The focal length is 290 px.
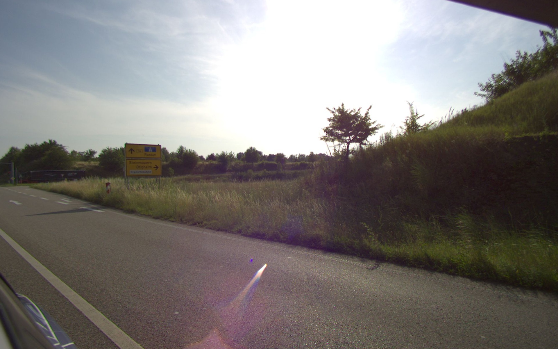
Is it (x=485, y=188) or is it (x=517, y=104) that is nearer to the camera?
(x=485, y=188)

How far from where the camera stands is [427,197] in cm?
818

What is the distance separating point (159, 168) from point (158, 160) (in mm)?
576

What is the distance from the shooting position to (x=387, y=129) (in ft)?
40.1

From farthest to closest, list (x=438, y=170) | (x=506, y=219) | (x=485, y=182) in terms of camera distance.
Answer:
(x=438, y=170) → (x=485, y=182) → (x=506, y=219)

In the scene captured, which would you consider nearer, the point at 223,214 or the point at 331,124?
the point at 223,214

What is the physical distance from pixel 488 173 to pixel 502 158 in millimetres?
659

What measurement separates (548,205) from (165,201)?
13412 millimetres

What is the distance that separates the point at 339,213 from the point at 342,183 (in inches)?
131

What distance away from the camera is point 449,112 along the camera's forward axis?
46.9 feet

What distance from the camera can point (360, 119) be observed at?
13.3m

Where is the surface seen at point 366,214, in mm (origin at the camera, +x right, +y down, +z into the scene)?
(2328, 1018, 7380)

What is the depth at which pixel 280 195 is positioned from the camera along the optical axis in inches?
457

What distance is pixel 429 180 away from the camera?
832 cm

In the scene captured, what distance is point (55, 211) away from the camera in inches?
516

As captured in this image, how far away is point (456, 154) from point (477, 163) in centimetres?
74

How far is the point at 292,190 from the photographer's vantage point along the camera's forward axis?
12.2 meters

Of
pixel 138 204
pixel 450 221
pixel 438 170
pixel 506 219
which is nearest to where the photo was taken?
pixel 506 219

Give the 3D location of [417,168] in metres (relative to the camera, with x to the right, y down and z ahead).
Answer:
(4.64, -0.16, 9.40)

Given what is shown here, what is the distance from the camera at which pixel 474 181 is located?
798 cm

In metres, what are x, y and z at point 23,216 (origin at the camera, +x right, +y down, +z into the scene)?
(-10.22, 1.69, 11.82)

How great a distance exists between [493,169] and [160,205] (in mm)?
11791

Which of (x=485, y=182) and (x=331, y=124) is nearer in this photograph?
(x=485, y=182)
